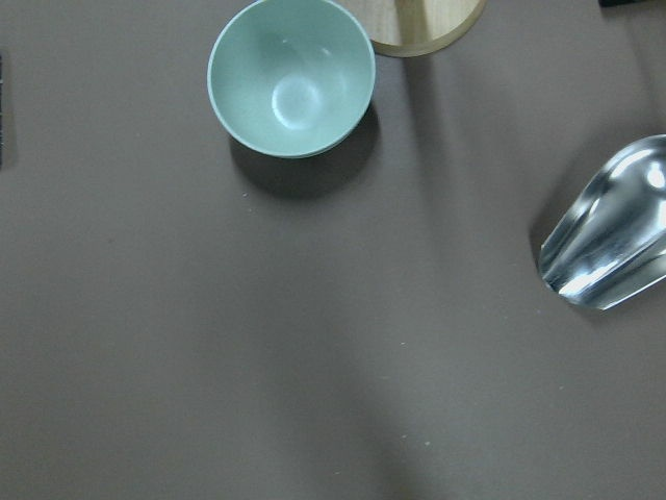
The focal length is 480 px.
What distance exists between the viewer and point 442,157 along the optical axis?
417mm

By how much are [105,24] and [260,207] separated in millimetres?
238

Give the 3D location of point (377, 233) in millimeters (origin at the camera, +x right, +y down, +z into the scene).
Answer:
(37, -13, 417)

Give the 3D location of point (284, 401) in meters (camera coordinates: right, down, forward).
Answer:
(-0.043, 0.131, 0.413)

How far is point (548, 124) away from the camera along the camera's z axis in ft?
1.34

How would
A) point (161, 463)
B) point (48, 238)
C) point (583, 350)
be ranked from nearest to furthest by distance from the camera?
1. point (583, 350)
2. point (161, 463)
3. point (48, 238)

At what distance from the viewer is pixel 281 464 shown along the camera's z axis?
0.41 metres

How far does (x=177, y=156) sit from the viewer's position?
1.448 ft

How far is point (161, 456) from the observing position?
16.52 inches

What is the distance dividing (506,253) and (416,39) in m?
0.20

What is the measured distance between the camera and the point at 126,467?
0.42 metres

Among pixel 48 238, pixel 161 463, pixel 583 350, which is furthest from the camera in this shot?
pixel 48 238

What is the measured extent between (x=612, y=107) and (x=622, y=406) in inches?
9.70

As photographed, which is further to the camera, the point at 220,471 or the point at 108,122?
the point at 108,122

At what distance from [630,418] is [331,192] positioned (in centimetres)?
30.5

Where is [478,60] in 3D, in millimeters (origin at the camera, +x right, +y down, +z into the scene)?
(126, -164, 421)

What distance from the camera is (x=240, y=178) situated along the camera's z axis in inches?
17.07

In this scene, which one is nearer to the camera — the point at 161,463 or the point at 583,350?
the point at 583,350

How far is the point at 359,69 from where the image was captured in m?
0.40

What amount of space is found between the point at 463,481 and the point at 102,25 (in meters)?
0.53

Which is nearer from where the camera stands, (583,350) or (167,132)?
(583,350)

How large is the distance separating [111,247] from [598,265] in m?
0.42

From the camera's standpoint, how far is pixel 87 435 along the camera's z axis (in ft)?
1.41
